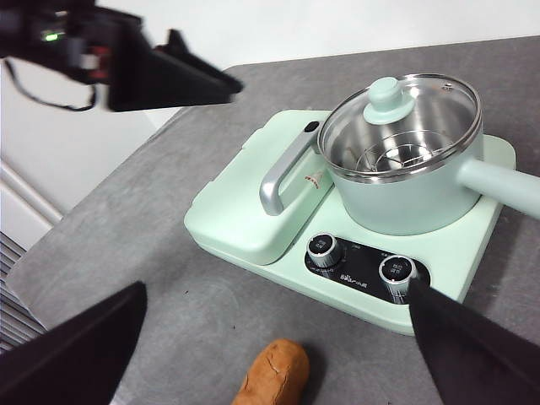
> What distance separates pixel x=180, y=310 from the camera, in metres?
The camera is 0.521 metres from pixel x=180, y=310.
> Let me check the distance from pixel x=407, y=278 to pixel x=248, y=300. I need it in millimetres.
My estimate is 219 millimetres.
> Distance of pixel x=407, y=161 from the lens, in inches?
15.6 inches.
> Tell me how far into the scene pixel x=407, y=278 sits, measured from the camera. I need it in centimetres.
The depth is 33.9 centimetres.
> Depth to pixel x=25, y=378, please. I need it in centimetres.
Close to 7.2 centimetres.
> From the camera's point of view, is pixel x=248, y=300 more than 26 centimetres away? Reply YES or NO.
YES
